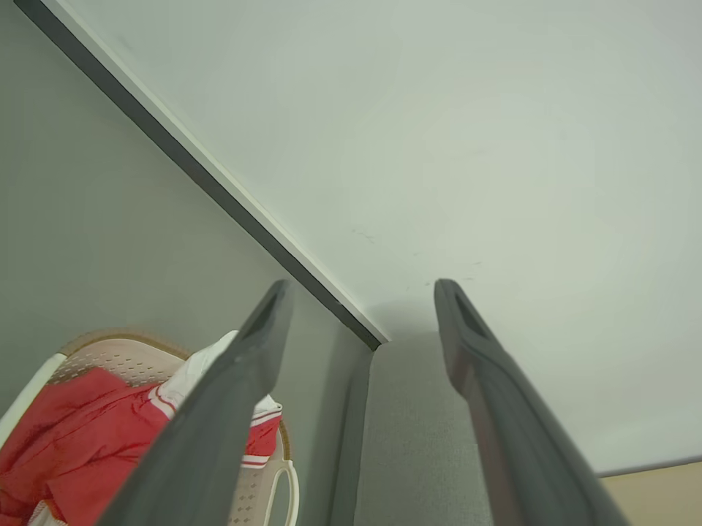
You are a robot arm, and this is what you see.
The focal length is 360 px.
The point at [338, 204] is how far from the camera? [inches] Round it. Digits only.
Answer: 28
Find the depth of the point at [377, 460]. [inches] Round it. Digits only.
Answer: 24
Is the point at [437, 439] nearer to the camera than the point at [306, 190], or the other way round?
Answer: point at [437, 439]
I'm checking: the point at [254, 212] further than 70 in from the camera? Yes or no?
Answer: no
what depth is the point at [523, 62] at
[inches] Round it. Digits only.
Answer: 21
